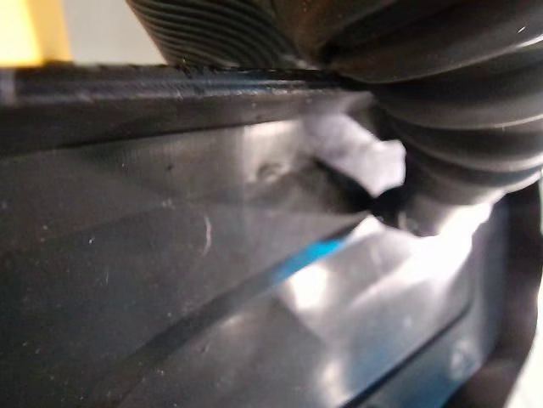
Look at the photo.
### Between the spot at pixel 35,226 and the spot at pixel 207,165, what's the distance, in cm? No need to be exact.
approximately 5 centimeters

### How far away does the spot at pixel 516,20 sit from the point where this was shot, in cm? No need to be exact.
approximately 6 centimeters

### Along the viewing direction, how far away is the spot at pixel 35,226, in cm? No need to be exact.
approximately 7 centimeters

### how far apart the spot at pixel 184,195 and the spot at pixel 84,262
Report lengths in cm. No need to be exact.
approximately 3 centimeters

### Tell me how far into the scene the spot at pixel 184,195 sits, measured from the camera. Report lengths in cm. No need to be exact.
approximately 8 centimeters

### Give me the range from the camera to the spot at pixel 58,297. Report lengths in cm. No need to be exact.
approximately 7 centimeters

